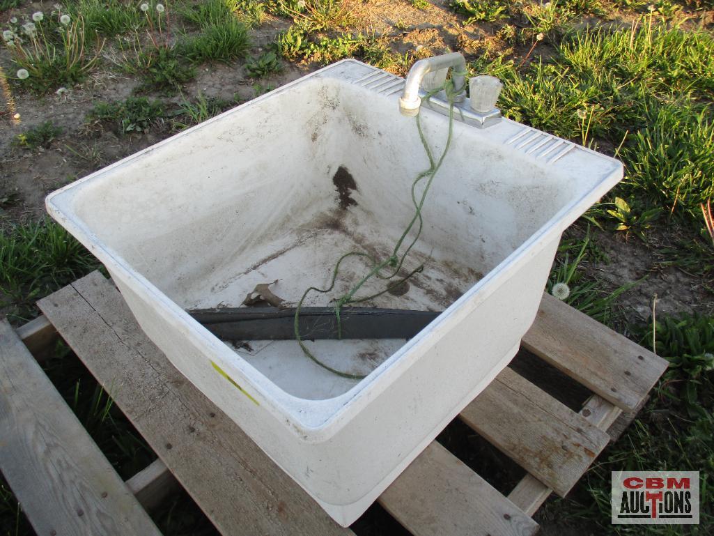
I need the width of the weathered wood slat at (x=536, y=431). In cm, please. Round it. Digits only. 10
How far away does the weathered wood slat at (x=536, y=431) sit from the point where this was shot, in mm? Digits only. 1082
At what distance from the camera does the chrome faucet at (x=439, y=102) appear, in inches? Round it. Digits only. 45
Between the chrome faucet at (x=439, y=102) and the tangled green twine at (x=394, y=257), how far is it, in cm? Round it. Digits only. 27
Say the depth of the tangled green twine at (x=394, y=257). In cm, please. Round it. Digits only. 128
